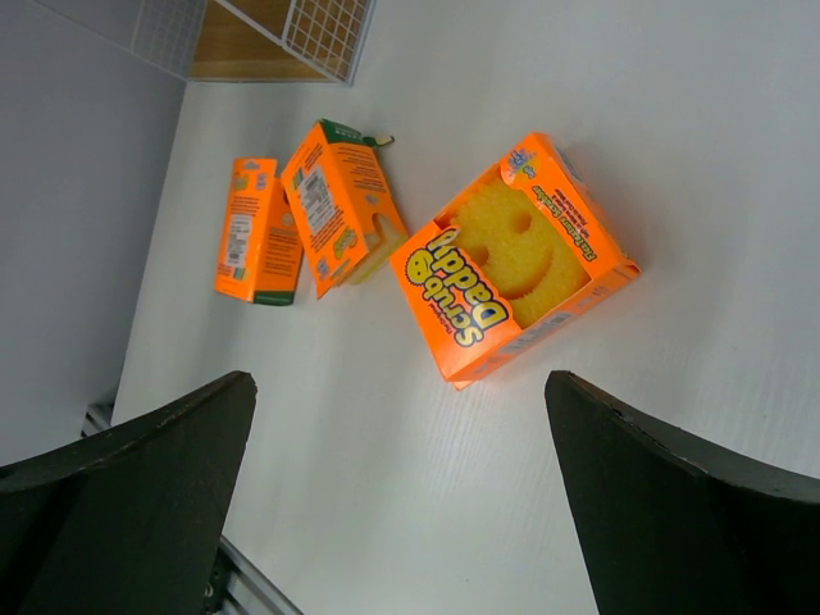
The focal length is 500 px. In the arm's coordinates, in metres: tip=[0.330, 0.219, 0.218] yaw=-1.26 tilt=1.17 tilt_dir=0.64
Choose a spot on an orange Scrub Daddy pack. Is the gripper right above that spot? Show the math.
Orange Scrub Daddy pack: at (519, 255)
Going straight down, the gripper lands at: (596, 393)
Error right in the image ≈ -0.030 m
Error up in the image ≈ 0.083 m
Image right, in the arm's axes = (cos(yaw), sin(yaw)) = (cos(-1.26), sin(-1.26)) = (0.306, -0.952)
Image up, in the arm's axes = (-sin(yaw), cos(yaw)) = (0.952, 0.306)
Move = error right * image right + error up * image up = -0.030 * (0.306, -0.952) + 0.083 * (0.952, 0.306) = (0.070, 0.054) m
New position = tip + move = (0.330, 0.219) + (0.070, 0.054) = (0.400, 0.273) m
Distance to move = sqrt(0.070^2 + 0.054^2) = 0.088 m
Lined up (within 0.02 m)? 0.088 >= 0.02, so no
